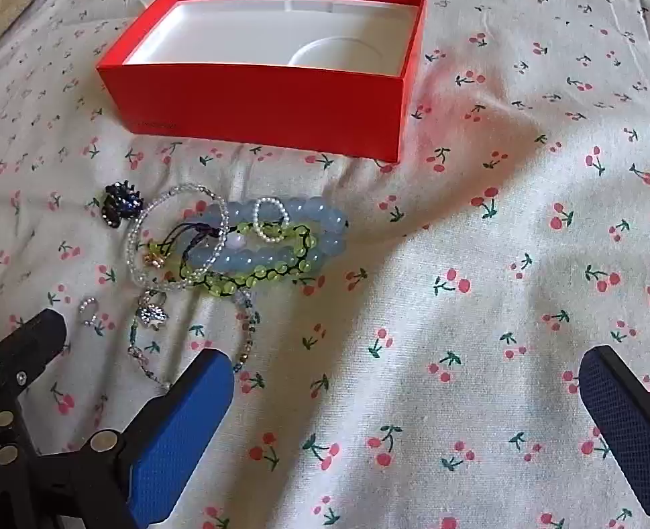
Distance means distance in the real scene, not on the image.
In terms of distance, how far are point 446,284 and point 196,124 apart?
158 millimetres

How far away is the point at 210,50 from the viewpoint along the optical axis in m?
0.216

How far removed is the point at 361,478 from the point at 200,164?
177mm

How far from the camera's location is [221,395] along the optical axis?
0.360 ft

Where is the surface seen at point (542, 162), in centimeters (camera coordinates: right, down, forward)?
(10.3, -4.8, 17.4)

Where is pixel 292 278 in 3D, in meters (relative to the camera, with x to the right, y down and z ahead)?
(-0.015, 0.007, 0.194)

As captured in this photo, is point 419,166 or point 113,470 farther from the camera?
point 419,166

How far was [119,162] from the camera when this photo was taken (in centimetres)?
23.3

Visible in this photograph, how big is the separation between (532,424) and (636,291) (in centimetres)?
8.6

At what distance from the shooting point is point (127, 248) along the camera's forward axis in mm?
211

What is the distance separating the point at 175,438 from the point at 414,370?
0.350 feet

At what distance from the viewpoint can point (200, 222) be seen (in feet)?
0.684

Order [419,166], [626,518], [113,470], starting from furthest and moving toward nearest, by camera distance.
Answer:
1. [419,166]
2. [626,518]
3. [113,470]

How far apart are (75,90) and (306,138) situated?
21.2 centimetres

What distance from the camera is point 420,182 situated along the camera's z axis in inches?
7.88

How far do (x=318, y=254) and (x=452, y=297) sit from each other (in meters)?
0.065

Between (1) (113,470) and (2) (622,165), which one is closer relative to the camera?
(1) (113,470)

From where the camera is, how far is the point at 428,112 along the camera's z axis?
0.728 ft

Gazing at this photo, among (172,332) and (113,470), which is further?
(172,332)

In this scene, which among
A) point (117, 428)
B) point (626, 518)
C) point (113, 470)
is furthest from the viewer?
point (117, 428)

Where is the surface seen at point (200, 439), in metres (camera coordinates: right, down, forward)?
(-0.033, 0.044, 0.096)

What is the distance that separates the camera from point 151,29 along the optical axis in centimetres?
22.4

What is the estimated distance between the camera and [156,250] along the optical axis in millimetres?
208
